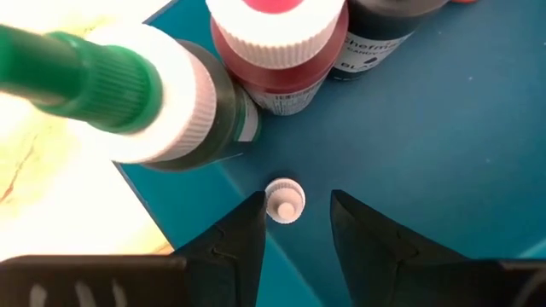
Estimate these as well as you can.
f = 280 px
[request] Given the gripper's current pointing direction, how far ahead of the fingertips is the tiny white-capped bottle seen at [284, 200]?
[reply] About 12 millimetres along the axis.
